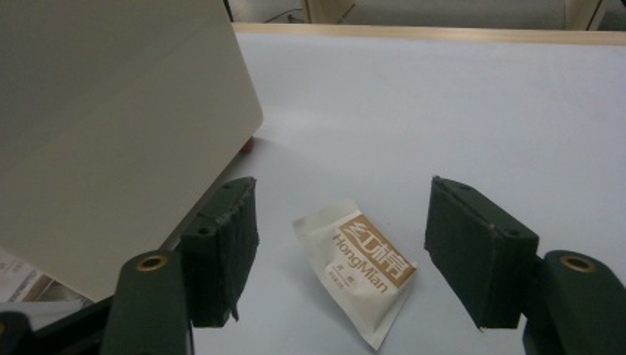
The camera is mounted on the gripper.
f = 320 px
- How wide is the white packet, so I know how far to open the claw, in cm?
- 4.0 cm.
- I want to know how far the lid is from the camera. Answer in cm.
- 14.2 cm.
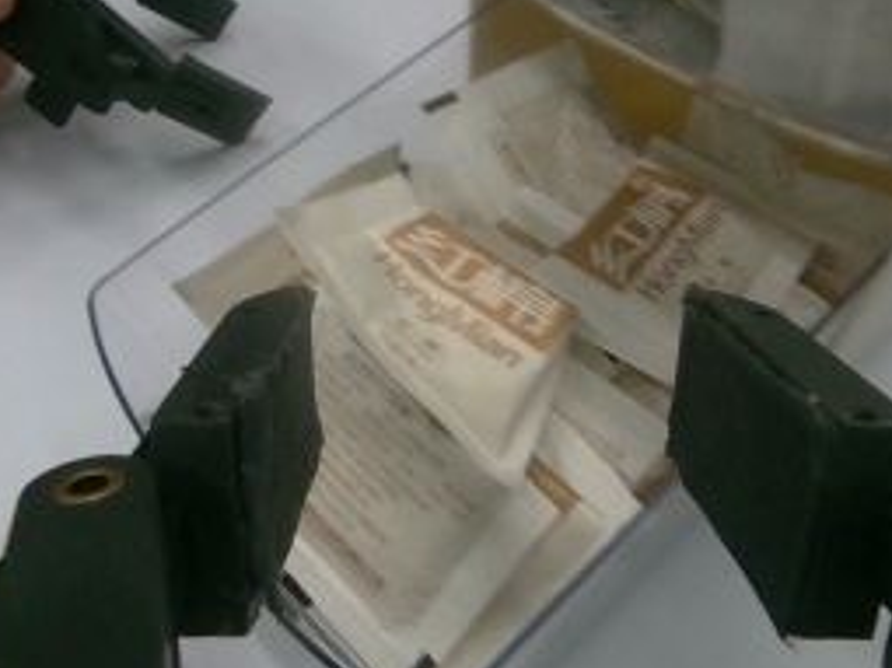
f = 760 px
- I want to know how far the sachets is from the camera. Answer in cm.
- 15.7 cm.
